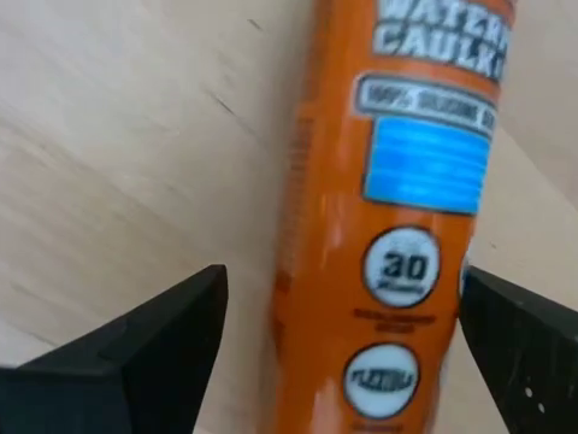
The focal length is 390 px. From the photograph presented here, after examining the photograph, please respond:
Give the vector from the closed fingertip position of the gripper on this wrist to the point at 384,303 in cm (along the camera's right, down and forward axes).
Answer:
(0.2, -0.1, -2.9)

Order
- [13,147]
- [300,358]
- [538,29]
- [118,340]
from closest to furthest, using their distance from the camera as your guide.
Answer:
[118,340], [300,358], [13,147], [538,29]

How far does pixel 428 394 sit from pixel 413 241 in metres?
0.04

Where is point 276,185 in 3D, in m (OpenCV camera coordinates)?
(-0.004, -0.010, 0.123)

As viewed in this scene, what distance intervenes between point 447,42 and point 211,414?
12.6 centimetres

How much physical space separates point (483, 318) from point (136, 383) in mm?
74

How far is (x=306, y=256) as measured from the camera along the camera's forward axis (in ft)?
0.28

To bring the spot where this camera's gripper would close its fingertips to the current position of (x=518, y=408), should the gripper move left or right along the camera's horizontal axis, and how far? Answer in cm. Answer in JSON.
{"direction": "right", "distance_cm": 2.9}

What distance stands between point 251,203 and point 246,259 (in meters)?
0.02

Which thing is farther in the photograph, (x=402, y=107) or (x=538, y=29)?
(x=538, y=29)

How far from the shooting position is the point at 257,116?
0.392ft

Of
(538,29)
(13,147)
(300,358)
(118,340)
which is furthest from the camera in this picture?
(538,29)

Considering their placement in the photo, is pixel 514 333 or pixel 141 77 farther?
pixel 141 77

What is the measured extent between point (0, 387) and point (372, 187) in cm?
6.3

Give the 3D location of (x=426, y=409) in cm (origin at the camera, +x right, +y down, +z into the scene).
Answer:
(3.1, 4.4, 8.6)

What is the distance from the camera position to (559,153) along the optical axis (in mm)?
145

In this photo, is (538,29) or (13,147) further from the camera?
(538,29)

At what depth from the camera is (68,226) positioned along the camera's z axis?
4.44 inches

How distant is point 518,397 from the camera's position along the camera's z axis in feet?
0.25

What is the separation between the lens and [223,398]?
12.9cm

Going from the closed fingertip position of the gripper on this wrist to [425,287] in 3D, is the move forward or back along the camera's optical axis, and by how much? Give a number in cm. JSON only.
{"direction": "back", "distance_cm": 2.8}

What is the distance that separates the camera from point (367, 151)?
0.253 ft

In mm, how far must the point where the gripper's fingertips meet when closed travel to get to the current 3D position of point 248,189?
43

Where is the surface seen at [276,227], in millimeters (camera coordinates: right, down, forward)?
(-4, 3, 125)

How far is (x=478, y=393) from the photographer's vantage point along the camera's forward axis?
15.2 centimetres

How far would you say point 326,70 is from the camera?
84 mm

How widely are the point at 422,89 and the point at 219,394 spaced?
0.361 feet
